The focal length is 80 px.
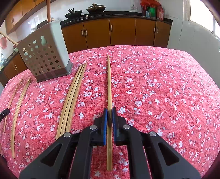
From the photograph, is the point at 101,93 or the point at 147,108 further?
the point at 101,93

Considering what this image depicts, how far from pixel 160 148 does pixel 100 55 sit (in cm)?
26.7

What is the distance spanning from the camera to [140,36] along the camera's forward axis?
1143 mm

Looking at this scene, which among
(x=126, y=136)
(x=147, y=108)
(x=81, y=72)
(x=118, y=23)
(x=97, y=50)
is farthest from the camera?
(x=118, y=23)

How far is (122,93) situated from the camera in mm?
152

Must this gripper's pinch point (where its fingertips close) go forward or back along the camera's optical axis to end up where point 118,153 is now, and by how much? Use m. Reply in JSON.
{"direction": "back", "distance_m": 0.043}

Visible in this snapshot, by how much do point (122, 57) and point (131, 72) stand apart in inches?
2.87

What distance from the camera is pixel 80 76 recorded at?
7.32 inches

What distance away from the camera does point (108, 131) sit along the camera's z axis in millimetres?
107

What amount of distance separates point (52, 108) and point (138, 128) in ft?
0.52

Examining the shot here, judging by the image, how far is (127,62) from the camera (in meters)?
0.22

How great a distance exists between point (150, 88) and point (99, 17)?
49.85 inches

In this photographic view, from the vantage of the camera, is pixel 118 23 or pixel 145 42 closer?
pixel 118 23

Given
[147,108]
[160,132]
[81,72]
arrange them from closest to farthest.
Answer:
[160,132], [147,108], [81,72]

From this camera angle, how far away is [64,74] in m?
0.20

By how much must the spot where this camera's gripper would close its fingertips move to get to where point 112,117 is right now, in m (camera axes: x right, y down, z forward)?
(0.003, -0.003, -0.032)

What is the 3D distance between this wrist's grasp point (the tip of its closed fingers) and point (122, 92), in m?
0.04

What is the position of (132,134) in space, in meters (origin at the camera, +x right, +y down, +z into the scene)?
(0.020, 0.040, 0.066)

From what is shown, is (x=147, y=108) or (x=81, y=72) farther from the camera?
(x=81, y=72)

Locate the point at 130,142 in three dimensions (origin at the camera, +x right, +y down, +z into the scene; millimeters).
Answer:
(17, 42, 57)

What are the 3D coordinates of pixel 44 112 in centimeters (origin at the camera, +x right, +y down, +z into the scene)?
(-13.1, 4.6, 12.8)

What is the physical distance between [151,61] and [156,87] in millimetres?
111

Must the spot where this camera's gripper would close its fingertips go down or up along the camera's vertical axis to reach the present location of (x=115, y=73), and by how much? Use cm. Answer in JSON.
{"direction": "up", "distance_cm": 7.2}

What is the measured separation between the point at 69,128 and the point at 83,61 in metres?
0.20

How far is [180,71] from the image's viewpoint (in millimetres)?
193

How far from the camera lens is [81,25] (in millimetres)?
918

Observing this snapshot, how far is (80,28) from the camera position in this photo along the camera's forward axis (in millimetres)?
956
